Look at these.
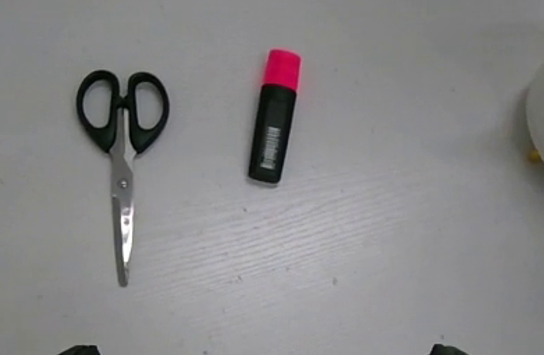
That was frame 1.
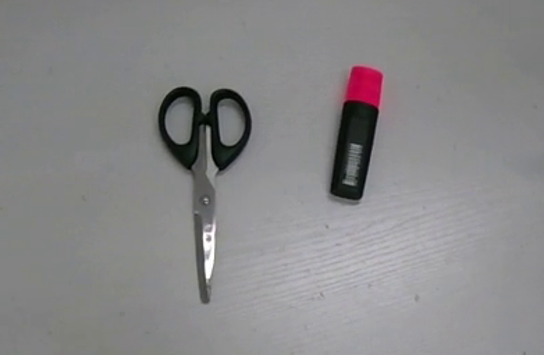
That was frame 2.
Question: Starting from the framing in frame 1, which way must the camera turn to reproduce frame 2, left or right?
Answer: left

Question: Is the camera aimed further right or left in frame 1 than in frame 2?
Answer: right

